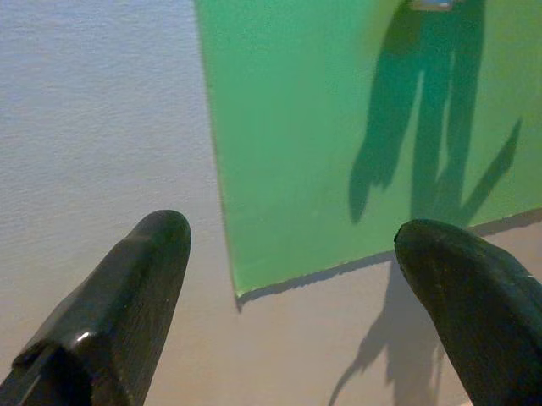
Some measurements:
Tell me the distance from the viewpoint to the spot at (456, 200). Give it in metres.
0.277 m
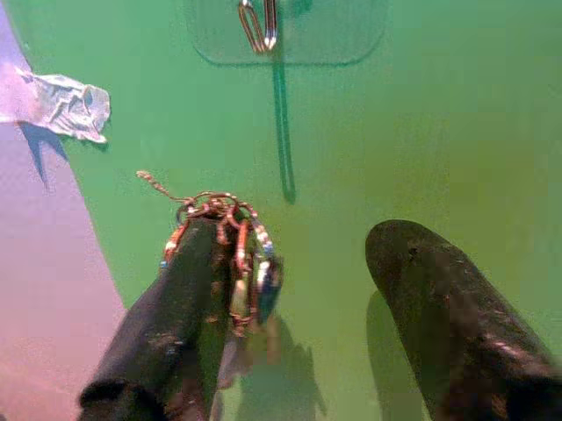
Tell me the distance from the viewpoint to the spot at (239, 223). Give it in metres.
0.111 m
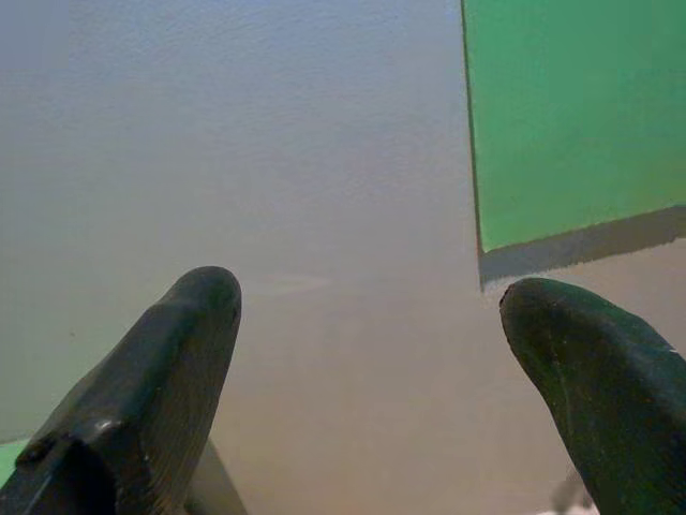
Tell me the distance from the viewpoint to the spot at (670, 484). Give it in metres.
0.059 m
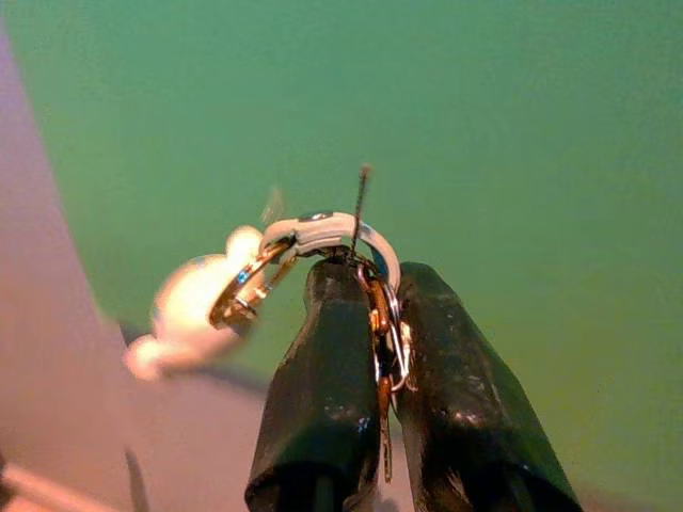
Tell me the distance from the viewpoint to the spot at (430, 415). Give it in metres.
0.060 m
